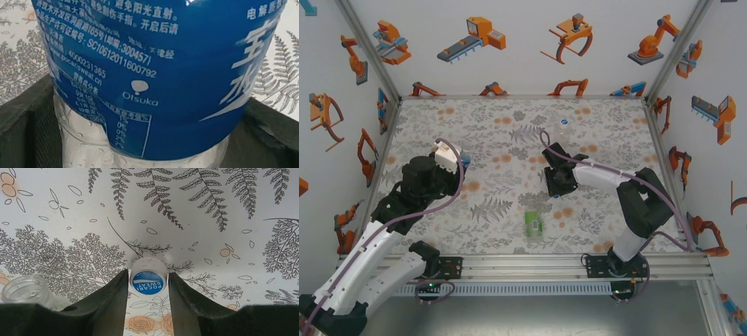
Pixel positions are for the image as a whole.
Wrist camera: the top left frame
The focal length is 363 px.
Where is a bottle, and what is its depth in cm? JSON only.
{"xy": [153, 40], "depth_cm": 7.4}
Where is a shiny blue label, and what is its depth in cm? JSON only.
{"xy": [213, 22], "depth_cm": 7.3}
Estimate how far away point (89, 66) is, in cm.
8.4
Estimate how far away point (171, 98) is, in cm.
8.2
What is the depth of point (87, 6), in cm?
7.7
